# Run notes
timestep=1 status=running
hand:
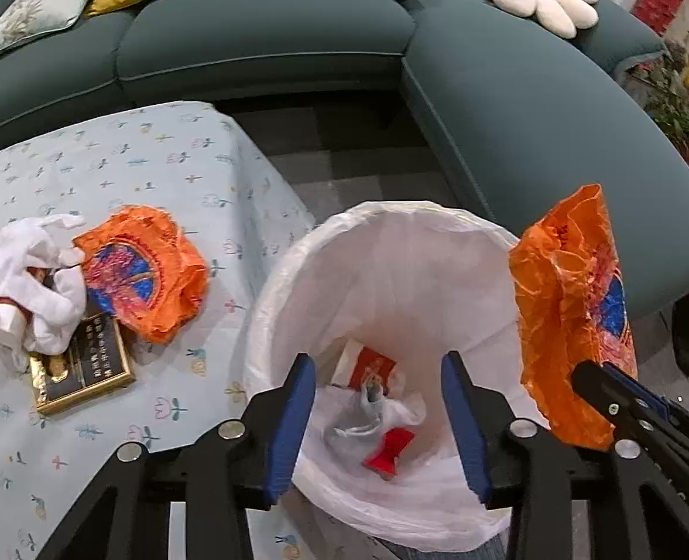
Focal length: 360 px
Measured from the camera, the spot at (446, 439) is 33.7 cm away.
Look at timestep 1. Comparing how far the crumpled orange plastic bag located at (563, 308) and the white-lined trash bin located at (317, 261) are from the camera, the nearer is the crumpled orange plastic bag.
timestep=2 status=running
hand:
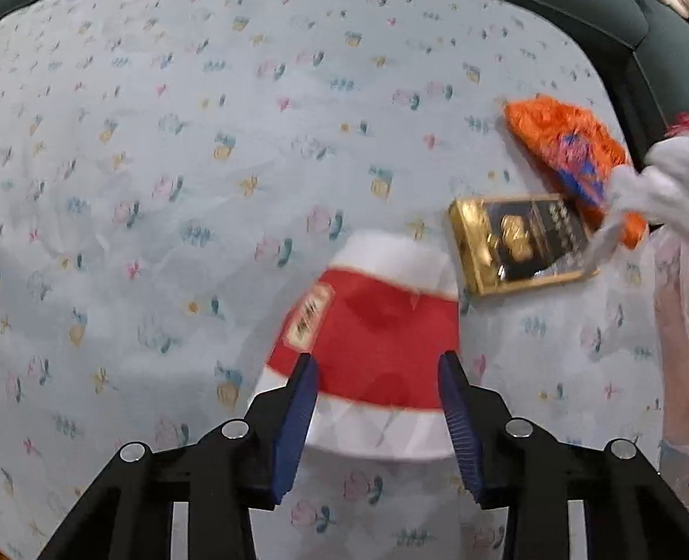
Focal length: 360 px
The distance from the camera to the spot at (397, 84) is 22.5 cm.
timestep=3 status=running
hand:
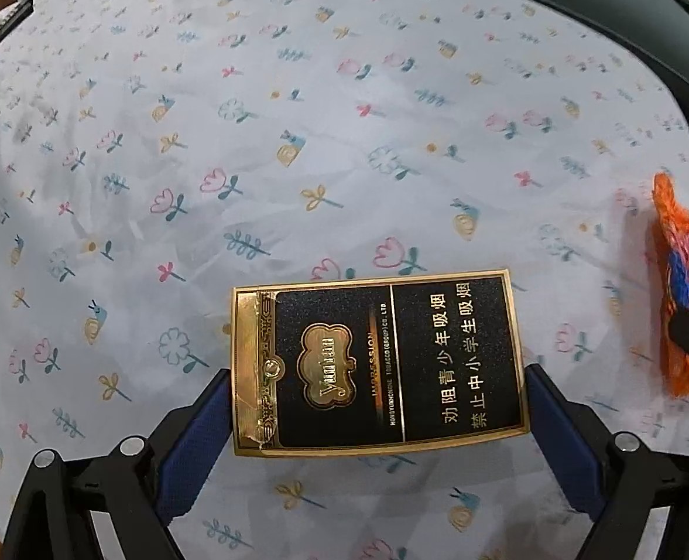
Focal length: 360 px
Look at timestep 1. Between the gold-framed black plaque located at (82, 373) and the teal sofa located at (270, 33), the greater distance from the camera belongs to the teal sofa.
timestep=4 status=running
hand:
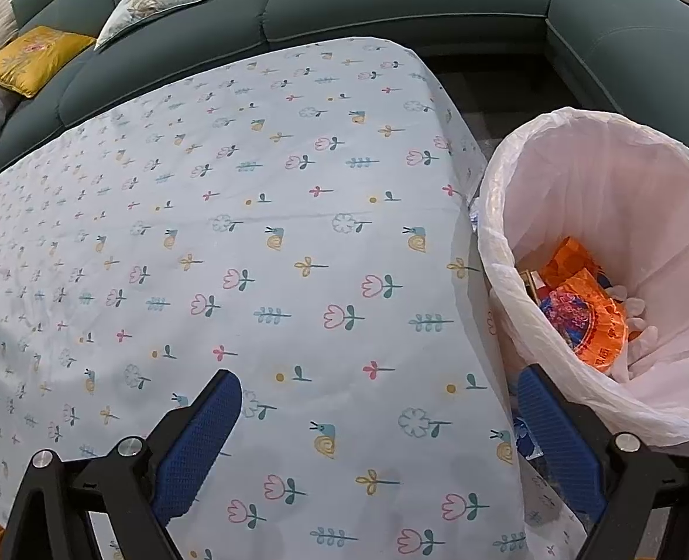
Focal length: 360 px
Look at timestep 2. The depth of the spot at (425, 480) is 15.8 cm.
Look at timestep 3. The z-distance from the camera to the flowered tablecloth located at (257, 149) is 18.1 cm.
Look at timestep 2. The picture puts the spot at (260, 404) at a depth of 9.5 cm.
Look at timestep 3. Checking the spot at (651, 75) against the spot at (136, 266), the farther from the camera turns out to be the spot at (651, 75).
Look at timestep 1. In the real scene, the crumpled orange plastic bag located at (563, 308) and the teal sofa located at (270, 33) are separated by 78.5 cm, point to point.
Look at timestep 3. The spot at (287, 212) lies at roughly 17.0 cm from the camera.
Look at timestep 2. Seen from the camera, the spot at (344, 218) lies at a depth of 19.3 cm.
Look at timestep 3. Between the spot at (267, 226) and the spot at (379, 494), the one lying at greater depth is the spot at (267, 226).
